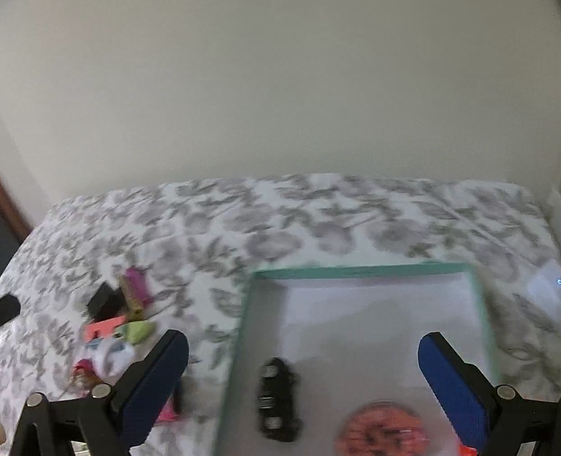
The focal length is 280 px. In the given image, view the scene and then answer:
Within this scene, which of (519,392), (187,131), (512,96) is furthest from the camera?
(187,131)

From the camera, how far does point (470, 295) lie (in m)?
0.224

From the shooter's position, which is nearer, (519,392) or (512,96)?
(519,392)

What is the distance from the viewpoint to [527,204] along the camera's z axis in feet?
0.997

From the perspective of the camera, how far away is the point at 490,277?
0.801 ft

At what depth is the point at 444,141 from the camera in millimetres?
359

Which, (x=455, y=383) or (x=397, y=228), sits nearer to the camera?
(x=455, y=383)

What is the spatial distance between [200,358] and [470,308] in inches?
11.14

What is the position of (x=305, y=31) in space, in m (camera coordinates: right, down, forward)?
(0.029, -0.282, 0.323)

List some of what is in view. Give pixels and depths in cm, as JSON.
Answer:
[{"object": "black toy car", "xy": [278, 400], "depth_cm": 18.6}, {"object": "teal-rimmed white box", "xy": [368, 272], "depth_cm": 26.5}, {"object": "orange disc", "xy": [382, 434], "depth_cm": 15.0}]

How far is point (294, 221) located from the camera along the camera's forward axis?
0.379 m

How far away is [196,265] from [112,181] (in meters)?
0.459

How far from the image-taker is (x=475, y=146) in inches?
13.57

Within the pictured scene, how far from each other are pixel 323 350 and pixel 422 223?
0.208m

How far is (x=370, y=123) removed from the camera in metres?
0.384

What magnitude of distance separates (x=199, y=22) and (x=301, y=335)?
0.472 m

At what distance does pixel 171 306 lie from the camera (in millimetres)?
317

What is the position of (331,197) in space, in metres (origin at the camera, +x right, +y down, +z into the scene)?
(0.073, -0.044, 0.398)
